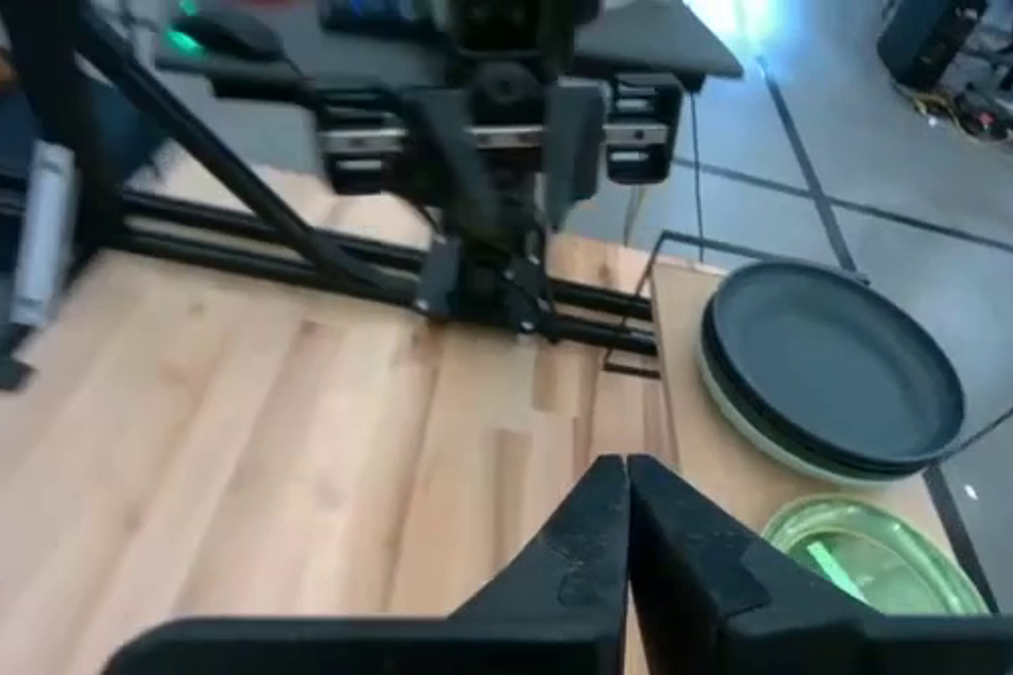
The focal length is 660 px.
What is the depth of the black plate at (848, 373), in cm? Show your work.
Physical size ≈ 19.1 cm
Edge pixels: (719, 288), (950, 442)
Apparent size = √((950 - 719)² + (442 - 288)²) = 278 px
Depth = focal length × physical size / apparent size = 660 × 19.1 / 278 = 45.3 cm
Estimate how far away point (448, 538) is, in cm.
52.0
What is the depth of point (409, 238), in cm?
73.4
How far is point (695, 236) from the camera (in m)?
2.462
